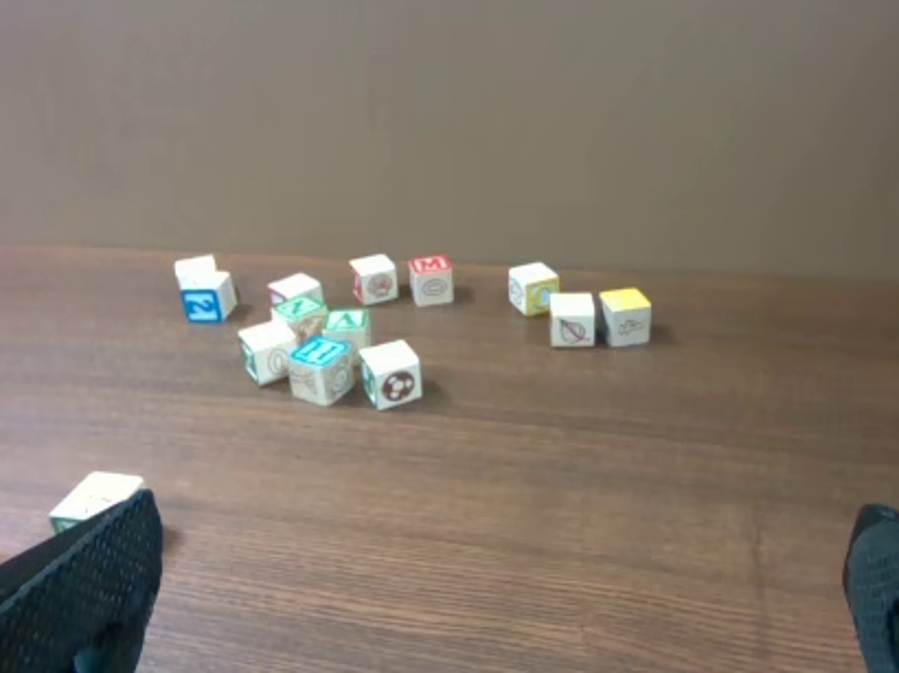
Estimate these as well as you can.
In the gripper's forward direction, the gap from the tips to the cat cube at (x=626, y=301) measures 15 inches.
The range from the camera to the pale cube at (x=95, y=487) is 13 inches.
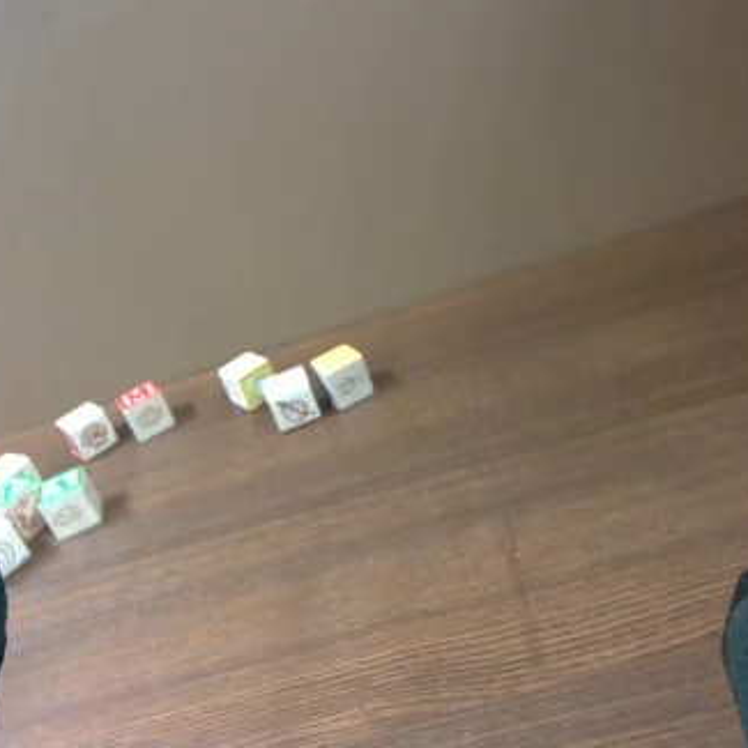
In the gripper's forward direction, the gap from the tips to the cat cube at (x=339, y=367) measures 15 inches.
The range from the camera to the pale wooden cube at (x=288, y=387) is 20 inches.
